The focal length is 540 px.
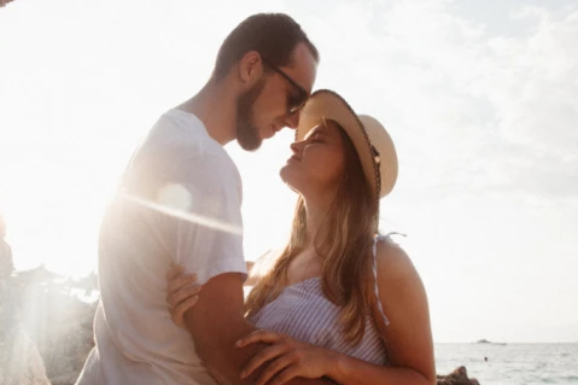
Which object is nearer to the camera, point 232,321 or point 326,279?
point 232,321

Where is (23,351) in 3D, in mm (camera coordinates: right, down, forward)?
(-1369, 820, 2720)

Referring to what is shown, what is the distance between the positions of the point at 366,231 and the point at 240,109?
1.02 m

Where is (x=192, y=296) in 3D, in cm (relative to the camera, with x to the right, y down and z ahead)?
(-36, 39, 199)

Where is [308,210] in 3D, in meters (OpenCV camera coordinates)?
(0.13, 0.12, 3.63)

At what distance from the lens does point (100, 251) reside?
2427 mm

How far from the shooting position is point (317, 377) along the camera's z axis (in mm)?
2206

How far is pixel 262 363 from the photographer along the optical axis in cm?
199

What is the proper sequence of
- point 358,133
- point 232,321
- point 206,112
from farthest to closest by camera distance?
1. point 358,133
2. point 206,112
3. point 232,321

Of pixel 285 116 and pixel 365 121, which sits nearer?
pixel 285 116

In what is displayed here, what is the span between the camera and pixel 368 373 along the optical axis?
2393mm

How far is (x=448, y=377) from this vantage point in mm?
22016

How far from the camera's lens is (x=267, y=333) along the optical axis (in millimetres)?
2022

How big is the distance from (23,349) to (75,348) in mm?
15580

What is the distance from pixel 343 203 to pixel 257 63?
101cm

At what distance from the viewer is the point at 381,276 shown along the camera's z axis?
2788 millimetres

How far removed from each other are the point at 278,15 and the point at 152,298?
5.50 ft

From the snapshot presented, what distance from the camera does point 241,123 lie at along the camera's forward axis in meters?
2.79

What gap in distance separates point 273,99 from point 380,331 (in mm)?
1329

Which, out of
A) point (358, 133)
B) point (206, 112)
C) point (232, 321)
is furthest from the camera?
point (358, 133)

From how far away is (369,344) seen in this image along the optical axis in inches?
108

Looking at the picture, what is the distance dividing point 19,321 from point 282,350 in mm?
1537

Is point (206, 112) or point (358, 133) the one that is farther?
point (358, 133)
